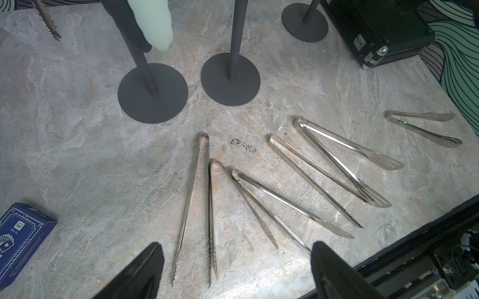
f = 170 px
1. Distance from the end of the fingers to the pole at <242, 13>, please. Measure in metres.
0.297
